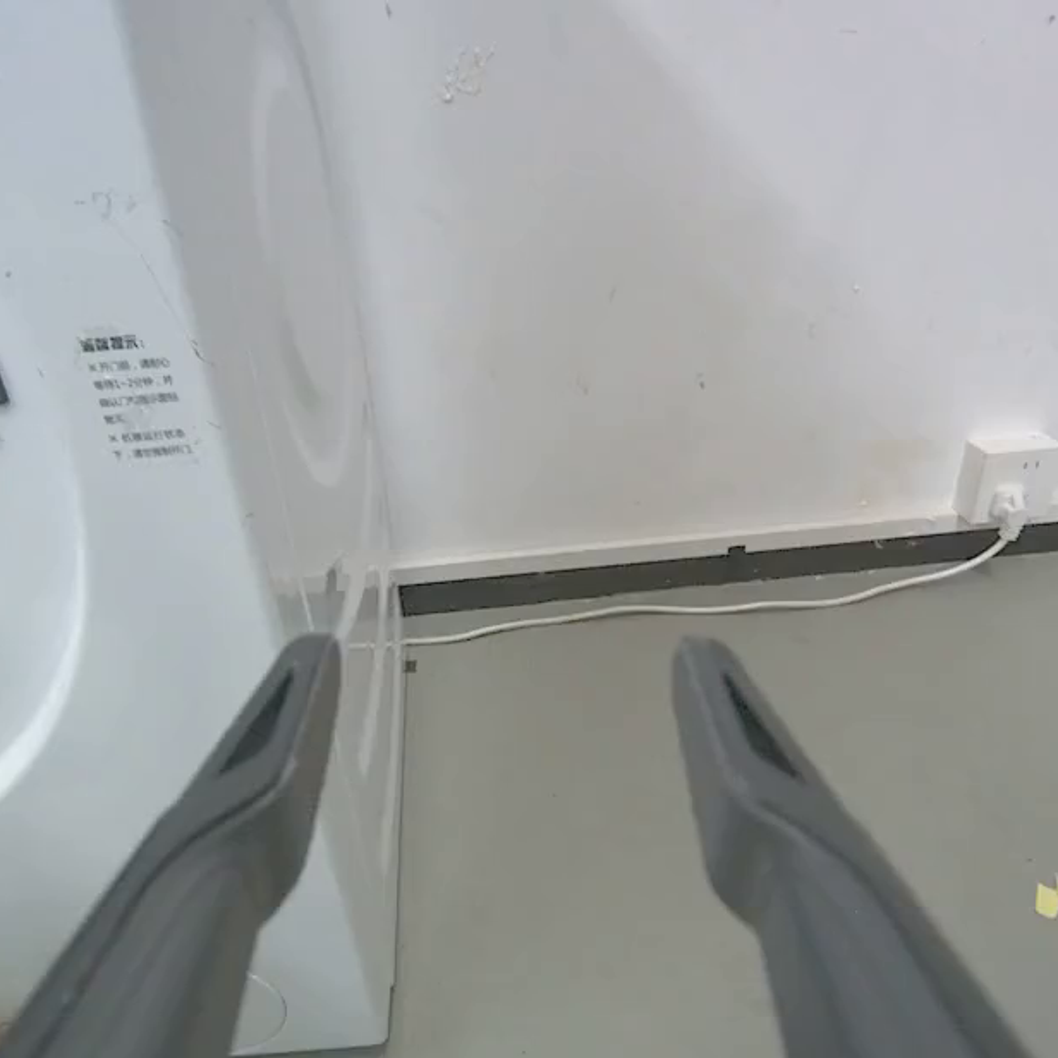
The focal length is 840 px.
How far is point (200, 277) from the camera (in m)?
0.29
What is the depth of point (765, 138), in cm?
74.4
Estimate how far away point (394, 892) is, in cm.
65.4
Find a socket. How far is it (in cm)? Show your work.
Pixel: (1009, 457)
Opposite edges: (959, 479), (1057, 479)
Apparent size = 1057 - 959 = 98 px
Real size: about 10.3 cm
Distance = focal length * real size / apparent size = 840 * 10.3 / 98 = 88.3 cm
